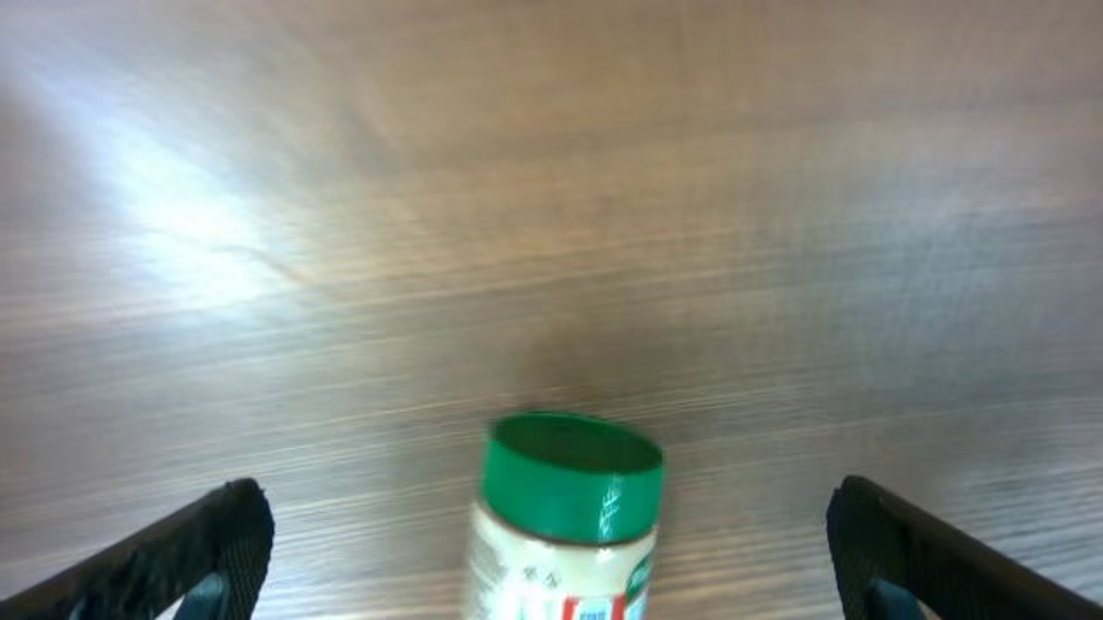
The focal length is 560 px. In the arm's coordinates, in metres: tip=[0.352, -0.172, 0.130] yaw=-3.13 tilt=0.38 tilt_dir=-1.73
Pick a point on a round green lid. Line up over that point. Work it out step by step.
Round green lid: pixel (554, 484)
Spot straight below the gripper: (527, 366)
Error right in the picture: about 0.007 m
Error up in the picture: about -0.027 m
Picture right, in the arm's axes = (cos(yaw), sin(yaw)) = (cos(-3.13), sin(-3.13)) = (-1.000, -0.012)
Picture up, in the arm's axes = (-sin(yaw), cos(yaw)) = (0.012, -1.000)
Move = error right * picture right + error up * picture up = 0.007 * (-1.000, -0.012) + (-0.027) * (0.012, -1.000) = (-0.007, 0.027) m
Target = tip + move = (0.352, -0.172) + (-0.007, 0.027) = (0.345, -0.145) m
Distance to move = sqrt((-0.007)^2 + 0.027^2) = 0.028 m
Lined up already (within 0.02 m)? 0.028 >= 0.02, so no
